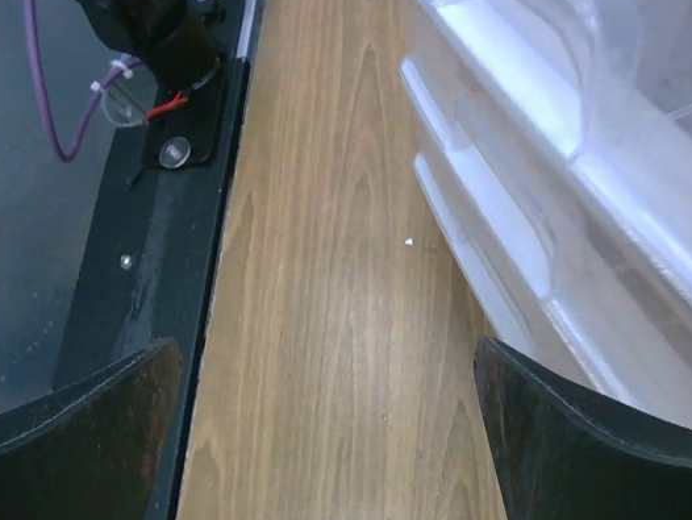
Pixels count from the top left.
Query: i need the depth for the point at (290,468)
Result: Looks like 32.5 cm.
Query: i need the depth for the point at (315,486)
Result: Looks like 31.6 cm.
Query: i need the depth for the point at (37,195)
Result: Looks like 48.6 cm.
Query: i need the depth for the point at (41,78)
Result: Looks like 38.9 cm.
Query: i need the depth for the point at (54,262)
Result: Looks like 44.9 cm.
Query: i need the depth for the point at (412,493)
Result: Looks like 29.8 cm.
